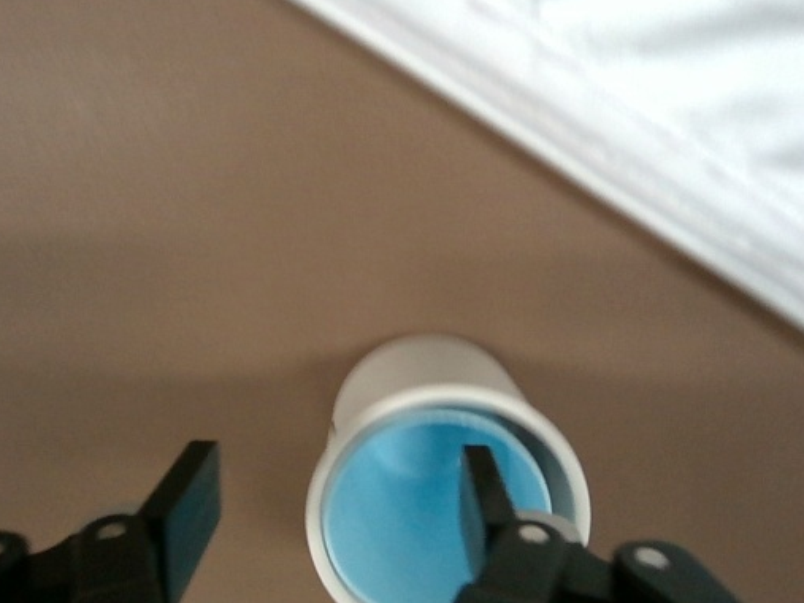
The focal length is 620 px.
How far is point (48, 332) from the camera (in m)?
0.282
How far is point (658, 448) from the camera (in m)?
0.289
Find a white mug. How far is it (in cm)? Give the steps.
Position in the image: (424, 386)
Edges: (308, 543), (540, 414)
Apparent span = sqrt((540 - 308)^2 + (543 - 414)^2) = 265 px
Real span: about 8.9 cm
Depth = focal length * real span / apparent span = 620 * 8.9 / 265 = 20.8 cm
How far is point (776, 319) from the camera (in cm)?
28.0
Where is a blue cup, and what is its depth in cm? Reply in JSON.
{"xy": [414, 518], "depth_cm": 25.0}
